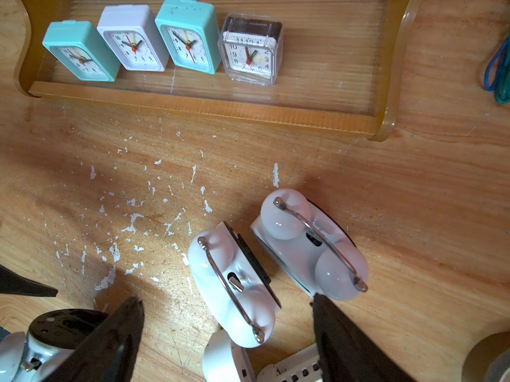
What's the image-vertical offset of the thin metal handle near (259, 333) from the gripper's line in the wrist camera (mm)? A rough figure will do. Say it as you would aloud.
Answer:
Fifty-six millimetres down.
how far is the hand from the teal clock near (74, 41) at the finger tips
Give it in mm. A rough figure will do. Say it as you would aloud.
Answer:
Three hundred nine millimetres.
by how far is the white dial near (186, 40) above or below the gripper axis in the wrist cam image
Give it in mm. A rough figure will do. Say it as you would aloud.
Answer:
One hundred sixteen millimetres up.
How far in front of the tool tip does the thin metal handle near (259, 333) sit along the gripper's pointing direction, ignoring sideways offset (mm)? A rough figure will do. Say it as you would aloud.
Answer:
Twenty-three millimetres.
